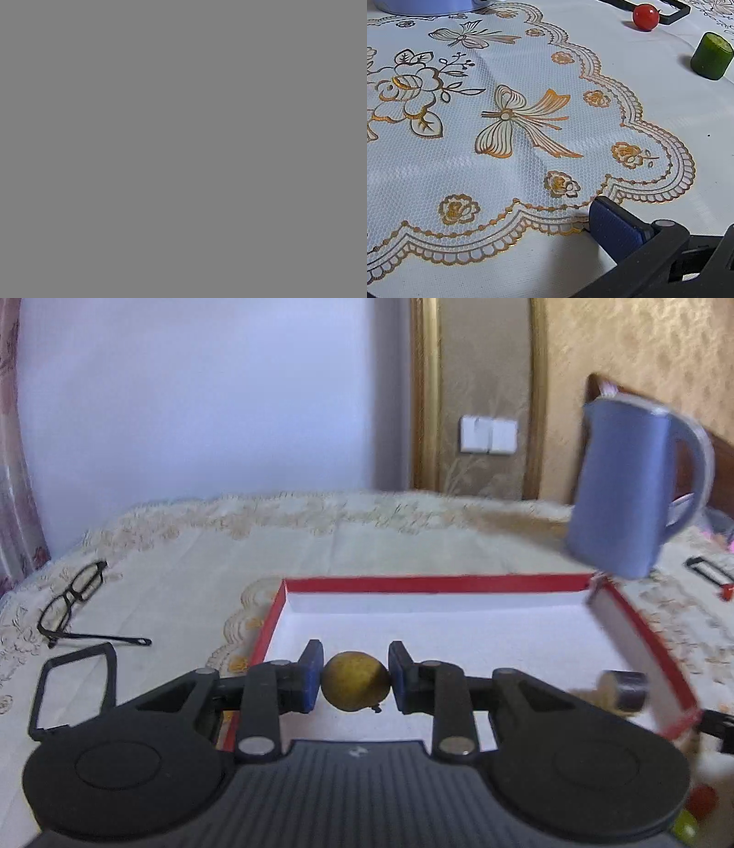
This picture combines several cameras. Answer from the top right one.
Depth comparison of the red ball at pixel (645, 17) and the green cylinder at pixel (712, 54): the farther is the red ball.
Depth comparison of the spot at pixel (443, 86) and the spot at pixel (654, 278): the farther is the spot at pixel (443, 86).
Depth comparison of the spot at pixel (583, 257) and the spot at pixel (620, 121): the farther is the spot at pixel (620, 121).
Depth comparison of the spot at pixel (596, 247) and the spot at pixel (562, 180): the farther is the spot at pixel (562, 180).
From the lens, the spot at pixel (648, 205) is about 0.173 metres away.
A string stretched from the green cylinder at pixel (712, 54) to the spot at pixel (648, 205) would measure 0.167 metres.
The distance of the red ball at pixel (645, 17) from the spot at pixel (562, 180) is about 0.227 metres.
